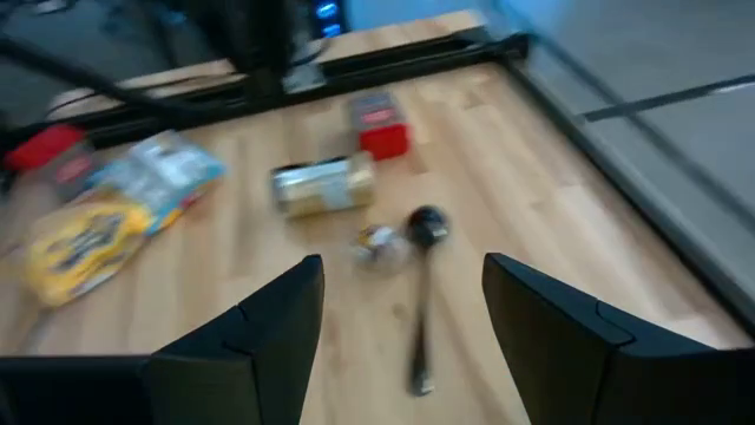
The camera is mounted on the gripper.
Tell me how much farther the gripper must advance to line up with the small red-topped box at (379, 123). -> The small red-topped box at (379, 123) is 384 millimeters ahead.
